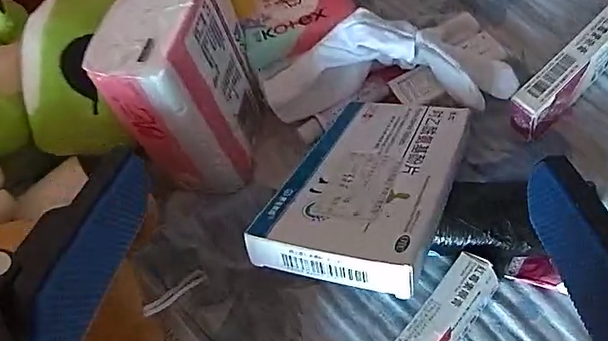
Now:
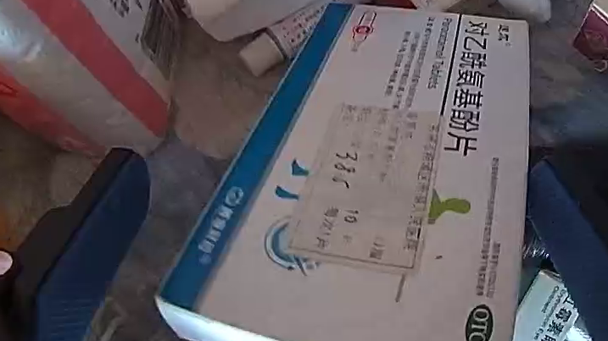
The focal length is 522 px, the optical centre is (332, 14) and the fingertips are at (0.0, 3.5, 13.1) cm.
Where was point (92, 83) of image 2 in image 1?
[210, 137]
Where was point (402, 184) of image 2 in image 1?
[375, 187]
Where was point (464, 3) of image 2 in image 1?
[433, 101]
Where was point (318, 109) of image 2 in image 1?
[336, 154]
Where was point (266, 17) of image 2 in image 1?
[313, 108]
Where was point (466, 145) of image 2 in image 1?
[413, 170]
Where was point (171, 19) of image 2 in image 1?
[254, 108]
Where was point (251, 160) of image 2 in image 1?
[298, 177]
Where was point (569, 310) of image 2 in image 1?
[478, 276]
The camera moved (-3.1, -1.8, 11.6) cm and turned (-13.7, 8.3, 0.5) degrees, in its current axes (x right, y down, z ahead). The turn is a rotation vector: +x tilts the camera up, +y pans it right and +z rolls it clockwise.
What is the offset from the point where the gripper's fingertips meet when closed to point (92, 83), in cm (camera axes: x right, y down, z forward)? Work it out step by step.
Match in image 1: (210, 137)
Lens distortion: large, but it has little effect on this depth
Corrected for the turn = (210, 137) rotated by (13.7, -8.3, -0.5) degrees = (132, 14)
Shift in y = 14 - 83 = -69 px
Pixels from centre = 14 - 14 = 0 px
Depth = (focal length * move down - pixels from centre * move ahead) / shift = (522 * (-1.8) - 0 * 11.6) / (-69) = (-939.6 - 0) / (-69) = -939.6 / (-69) = 13.6 cm
Right of the camera ~ -6.8 cm
Down from the camera ~ 2.0 cm
Offset = (right, down, depth) - fingertips = (-6.8, 2.0, 13.6) - (0.0, 3.5, 13.1) = (-6.8, -1.5, 0.5) cm
Between the fingers? no
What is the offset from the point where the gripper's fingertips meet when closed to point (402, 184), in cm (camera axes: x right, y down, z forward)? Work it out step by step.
Match in image 1: (375, 187)
Lens distortion: small
Corrected for the turn = (375, 187) rotated by (13.7, -8.3, -0.5) degrees = (300, 56)
Shift in y = 56 - 184 = -128 px
Pixels from centre = 56 - 14 = 42 px
Depth = (focal length * move down - pixels from centre * move ahead) / shift = (522 * (-1.8) - 42 * 11.6) / (-128) = (-939.6 - 487.2) / (-128) = -1426.8 / (-128) = 11.1 cm
Right of the camera ~ 1.6 cm
Down from the camera ~ 3.8 cm
Offset = (right, down, depth) - fingertips = (1.6, 3.8, 11.1) - (0.0, 3.5, 13.1) = (1.6, 0.3, -2.0) cm
Between the fingers? yes
